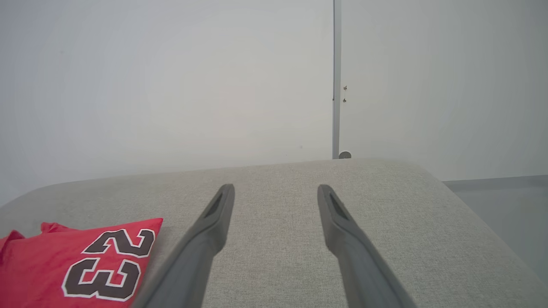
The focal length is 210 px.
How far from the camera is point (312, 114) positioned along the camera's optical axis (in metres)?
0.650

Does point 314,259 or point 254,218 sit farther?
point 254,218

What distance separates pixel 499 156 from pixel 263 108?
0.864 metres

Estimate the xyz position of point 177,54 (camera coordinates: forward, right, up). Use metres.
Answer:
(0.585, -0.272, 0.324)

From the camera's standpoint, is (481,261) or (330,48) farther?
(330,48)

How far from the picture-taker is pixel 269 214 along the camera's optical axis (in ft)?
1.100

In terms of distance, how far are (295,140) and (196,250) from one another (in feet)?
2.100

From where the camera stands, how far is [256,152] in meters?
0.715

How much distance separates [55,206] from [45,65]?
18.76 inches

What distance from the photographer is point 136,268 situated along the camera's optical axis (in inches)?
9.65

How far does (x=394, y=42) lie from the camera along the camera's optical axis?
1.933 ft

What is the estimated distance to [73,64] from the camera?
604 millimetres

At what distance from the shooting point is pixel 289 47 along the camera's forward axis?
0.569m

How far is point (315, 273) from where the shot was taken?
244 mm

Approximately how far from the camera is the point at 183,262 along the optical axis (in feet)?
0.215

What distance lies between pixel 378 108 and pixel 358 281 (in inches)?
28.70

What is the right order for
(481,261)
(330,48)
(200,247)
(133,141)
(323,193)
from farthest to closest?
1. (133,141)
2. (330,48)
3. (481,261)
4. (323,193)
5. (200,247)

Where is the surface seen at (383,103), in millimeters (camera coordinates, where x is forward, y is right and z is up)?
(672, 352, 212)

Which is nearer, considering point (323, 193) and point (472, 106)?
point (323, 193)

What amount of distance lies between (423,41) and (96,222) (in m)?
0.904

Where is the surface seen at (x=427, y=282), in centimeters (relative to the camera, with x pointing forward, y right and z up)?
(22.5, 16.9, -12.5)

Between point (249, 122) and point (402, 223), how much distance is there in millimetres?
506

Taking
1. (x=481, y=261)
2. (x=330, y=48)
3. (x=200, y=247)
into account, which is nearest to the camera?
(x=200, y=247)
